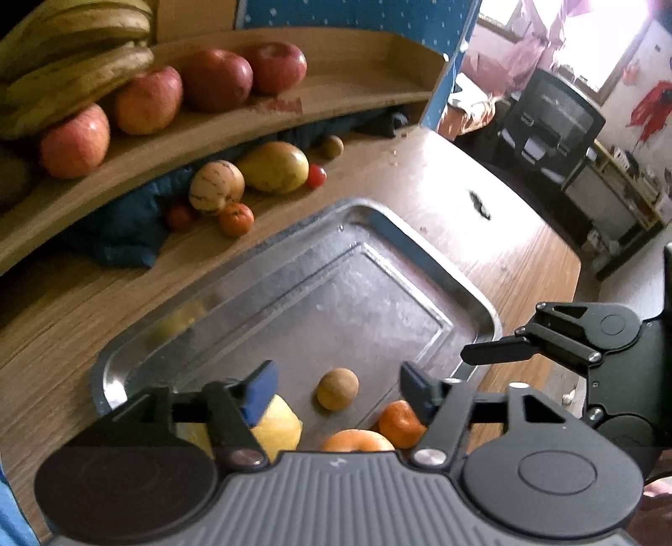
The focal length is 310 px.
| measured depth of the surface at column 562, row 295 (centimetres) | 34 |
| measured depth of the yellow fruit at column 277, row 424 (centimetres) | 15 |
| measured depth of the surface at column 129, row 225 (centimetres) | 21 |
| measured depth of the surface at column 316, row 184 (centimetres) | 31 |
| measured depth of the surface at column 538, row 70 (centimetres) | 101 |
